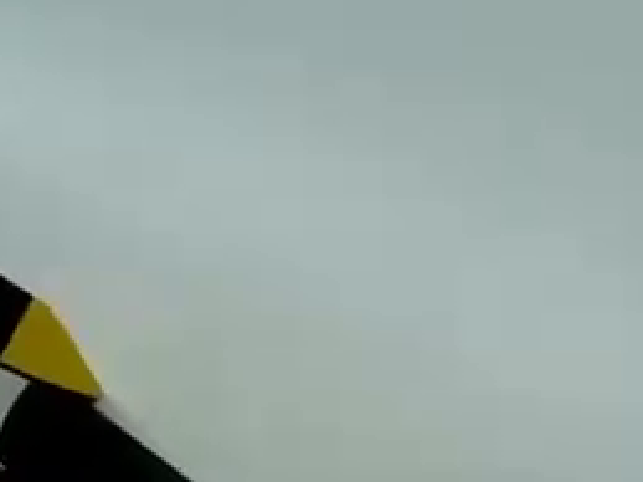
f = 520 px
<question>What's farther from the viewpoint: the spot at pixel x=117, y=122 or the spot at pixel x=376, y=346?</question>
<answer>The spot at pixel x=117, y=122.</answer>
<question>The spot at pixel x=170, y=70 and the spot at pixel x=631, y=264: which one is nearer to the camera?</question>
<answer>That would be the spot at pixel x=631, y=264.</answer>
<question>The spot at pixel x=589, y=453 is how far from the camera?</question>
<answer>Looks like 0.126m.</answer>
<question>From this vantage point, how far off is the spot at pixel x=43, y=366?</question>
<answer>Depth: 0.134m.</answer>
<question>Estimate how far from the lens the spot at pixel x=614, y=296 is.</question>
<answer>I'd say 0.145m.</answer>
